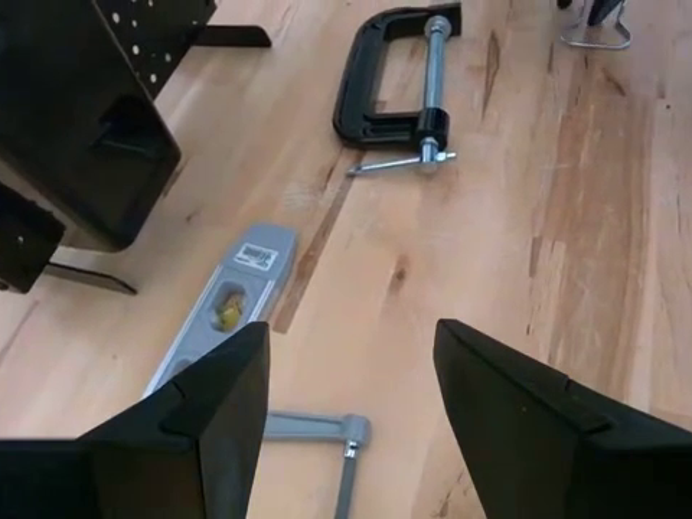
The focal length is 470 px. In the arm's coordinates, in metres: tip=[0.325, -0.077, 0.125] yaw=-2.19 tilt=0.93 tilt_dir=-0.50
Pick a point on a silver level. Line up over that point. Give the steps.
Silver level: at (222, 312)
Spot straight below the gripper: (376, 458)
Error right in the picture ≈ -0.083 m
Error up in the picture ≈ 0.080 m
Picture right, in the arm's axes = (cos(yaw), sin(yaw)) = (cos(-2.19), sin(-2.19)) = (-0.580, -0.814)
Picture up, in the arm's axes = (-sin(yaw), cos(yaw)) = (0.814, -0.580)
Move = error right × picture right + error up × picture up = -0.083 × (-0.580, -0.814) + 0.080 × (0.814, -0.580) = (0.113, 0.021) m
New position = tip + move = (0.325, -0.077) + (0.113, 0.021) = (0.438, -0.056) m
Length of the move = √(0.113² + 0.021²) = 0.115 m
Lined up before the move (within 0.02 m)? 0.115 ≥ 0.02, so no
